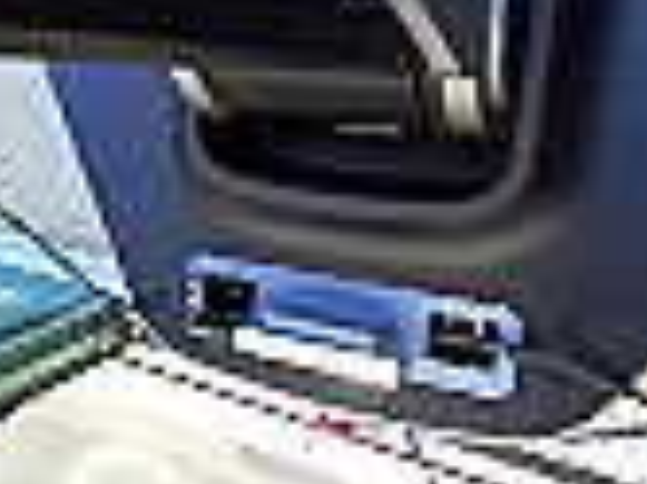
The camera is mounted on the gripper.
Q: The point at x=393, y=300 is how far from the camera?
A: 0.433 metres
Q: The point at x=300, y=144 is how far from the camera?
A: 0.468 metres
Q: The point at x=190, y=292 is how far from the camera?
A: 0.506 metres
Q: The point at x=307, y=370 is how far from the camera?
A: 0.481 metres
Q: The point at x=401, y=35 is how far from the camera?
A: 0.287 metres
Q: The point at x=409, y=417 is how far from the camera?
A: 0.457 metres
